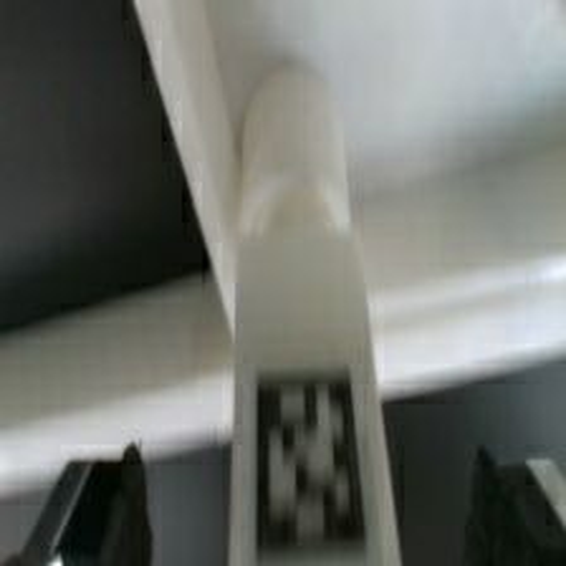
Of the point at (205, 428) and the point at (89, 120), the one with the larger depth is the point at (205, 428).
The depth gap between the point at (178, 266) and the farther point at (418, 481) is 79 mm.
Out of the point at (39, 372) and the point at (137, 236), the one further from the camera is the point at (39, 372).
The depth of the point at (84, 150) is 137 mm.
